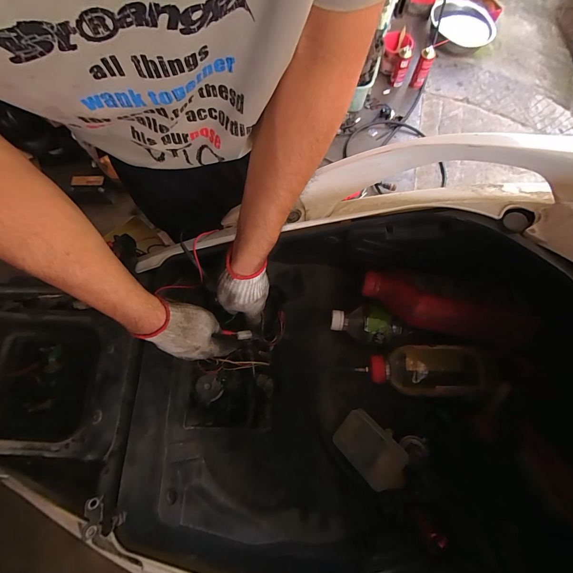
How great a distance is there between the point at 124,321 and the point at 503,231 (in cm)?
43.1

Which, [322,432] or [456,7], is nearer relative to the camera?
[322,432]

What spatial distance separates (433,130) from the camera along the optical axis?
159.9 centimetres

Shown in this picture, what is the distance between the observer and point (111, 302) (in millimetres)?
344

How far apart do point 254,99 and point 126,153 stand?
207 millimetres

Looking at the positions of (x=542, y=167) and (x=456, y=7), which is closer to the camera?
(x=542, y=167)

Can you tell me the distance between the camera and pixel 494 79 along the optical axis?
1772 mm

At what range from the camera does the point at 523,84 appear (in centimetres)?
180.6

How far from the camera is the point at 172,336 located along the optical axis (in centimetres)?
40.3

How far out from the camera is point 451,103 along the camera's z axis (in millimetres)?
1664

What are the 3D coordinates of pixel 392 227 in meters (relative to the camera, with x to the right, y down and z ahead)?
(0.141, -0.078, 0.403)

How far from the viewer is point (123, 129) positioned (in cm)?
33.1

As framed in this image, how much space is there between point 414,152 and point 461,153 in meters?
0.047

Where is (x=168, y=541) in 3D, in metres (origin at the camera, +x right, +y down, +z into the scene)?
(-0.180, 0.388, 0.462)

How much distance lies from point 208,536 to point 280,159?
54.8cm

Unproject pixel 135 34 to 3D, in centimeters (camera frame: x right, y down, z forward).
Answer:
(-10.2, -16.9, 20.5)

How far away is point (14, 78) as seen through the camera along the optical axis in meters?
0.202

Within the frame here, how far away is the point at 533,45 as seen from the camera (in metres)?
1.952

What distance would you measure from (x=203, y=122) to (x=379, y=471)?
49.8 centimetres

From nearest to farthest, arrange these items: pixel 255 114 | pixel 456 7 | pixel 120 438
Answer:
1. pixel 255 114
2. pixel 120 438
3. pixel 456 7

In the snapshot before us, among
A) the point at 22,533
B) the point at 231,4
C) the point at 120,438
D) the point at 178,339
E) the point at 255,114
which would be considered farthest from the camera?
the point at 22,533

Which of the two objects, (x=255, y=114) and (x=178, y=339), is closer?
(x=255, y=114)

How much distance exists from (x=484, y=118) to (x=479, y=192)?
1740 millimetres
